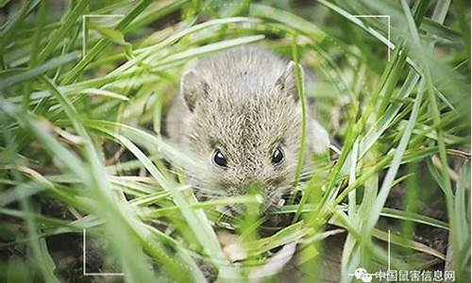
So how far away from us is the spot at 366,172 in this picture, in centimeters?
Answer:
22.4 centimeters
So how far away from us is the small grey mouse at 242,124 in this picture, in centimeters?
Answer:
22.8 centimeters
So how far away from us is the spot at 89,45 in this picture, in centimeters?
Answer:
23.4 centimeters
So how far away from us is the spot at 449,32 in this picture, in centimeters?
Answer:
22.5 centimeters
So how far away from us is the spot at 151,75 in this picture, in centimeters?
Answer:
23.5 centimeters
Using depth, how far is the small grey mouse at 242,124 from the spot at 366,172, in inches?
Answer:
1.1 inches
